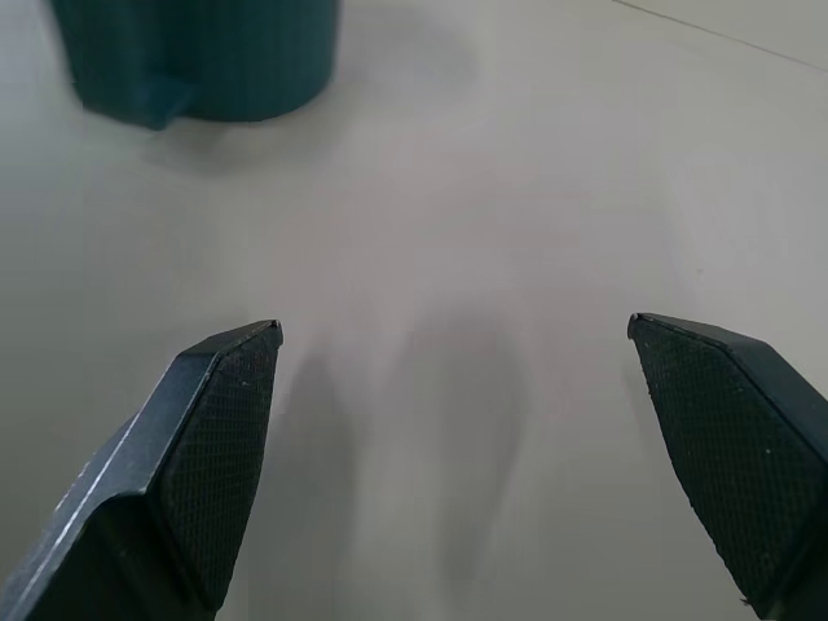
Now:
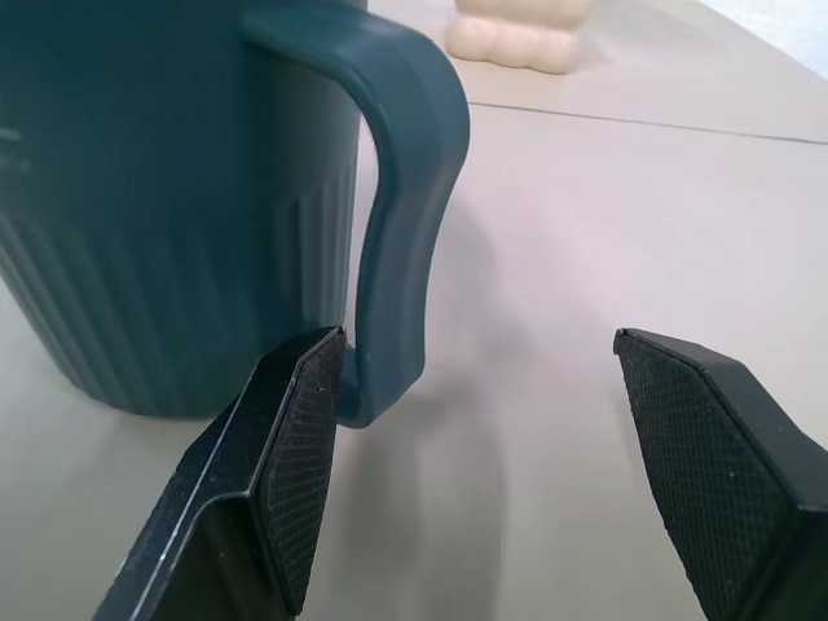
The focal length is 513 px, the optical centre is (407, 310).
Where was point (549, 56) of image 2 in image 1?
out of view
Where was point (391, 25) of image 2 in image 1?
out of view
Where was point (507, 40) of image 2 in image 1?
out of view
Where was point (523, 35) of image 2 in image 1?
out of view
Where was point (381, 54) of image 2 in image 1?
out of view
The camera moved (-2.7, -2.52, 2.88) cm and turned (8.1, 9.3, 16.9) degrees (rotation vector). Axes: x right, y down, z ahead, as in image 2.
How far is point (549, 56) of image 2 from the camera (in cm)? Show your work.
Same point in image 1: out of view, so can't triangulate
Depth by eye ≈ 31.1 cm
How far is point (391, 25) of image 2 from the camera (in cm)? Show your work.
Same point in image 1: out of view, so can't triangulate
Depth by eye ≈ 6.9 cm
